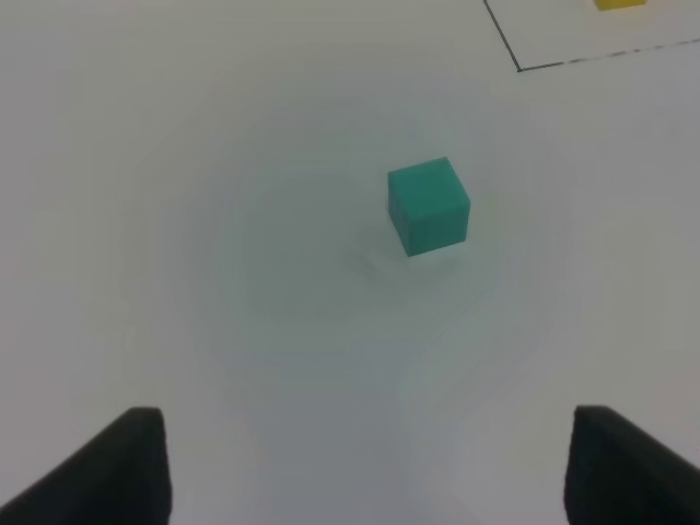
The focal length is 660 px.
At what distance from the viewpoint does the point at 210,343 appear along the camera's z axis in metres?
0.383

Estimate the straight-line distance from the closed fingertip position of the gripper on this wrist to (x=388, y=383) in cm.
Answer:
24.9

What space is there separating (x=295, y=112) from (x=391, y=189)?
0.125 metres

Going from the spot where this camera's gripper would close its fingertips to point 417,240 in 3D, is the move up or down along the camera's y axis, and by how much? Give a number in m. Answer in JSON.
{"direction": "up", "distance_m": 0.046}

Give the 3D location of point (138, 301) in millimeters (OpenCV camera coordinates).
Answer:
(-131, 21, 400)

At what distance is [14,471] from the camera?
0.340 meters

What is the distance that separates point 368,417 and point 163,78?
317mm

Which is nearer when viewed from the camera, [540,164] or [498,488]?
[498,488]

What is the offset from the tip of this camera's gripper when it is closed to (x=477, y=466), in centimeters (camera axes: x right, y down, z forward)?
(5.9, 7.3, 21.9)

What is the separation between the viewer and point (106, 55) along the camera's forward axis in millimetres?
532

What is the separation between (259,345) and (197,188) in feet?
0.429

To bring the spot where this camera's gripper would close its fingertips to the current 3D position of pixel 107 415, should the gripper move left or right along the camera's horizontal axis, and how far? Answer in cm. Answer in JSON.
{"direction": "left", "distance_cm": 13.6}

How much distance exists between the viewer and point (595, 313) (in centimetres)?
39.5

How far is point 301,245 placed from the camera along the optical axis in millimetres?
424

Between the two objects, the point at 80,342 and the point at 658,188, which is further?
the point at 658,188

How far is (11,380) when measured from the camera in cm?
37.0

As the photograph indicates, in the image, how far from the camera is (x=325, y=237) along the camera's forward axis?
0.428 metres

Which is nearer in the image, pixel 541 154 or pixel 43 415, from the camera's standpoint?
pixel 43 415

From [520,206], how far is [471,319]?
0.316 feet

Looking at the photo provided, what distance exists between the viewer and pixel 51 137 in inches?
18.90

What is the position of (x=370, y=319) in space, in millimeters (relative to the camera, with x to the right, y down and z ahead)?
(8, 32, 393)

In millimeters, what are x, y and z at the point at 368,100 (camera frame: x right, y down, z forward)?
(9, -126, 501)

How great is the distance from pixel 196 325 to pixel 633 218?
286 mm

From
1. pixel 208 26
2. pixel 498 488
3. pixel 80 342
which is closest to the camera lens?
pixel 498 488

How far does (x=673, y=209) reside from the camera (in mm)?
439

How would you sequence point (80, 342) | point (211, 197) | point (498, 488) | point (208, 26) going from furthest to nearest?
point (208, 26)
point (211, 197)
point (80, 342)
point (498, 488)

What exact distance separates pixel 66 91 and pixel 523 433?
0.410m
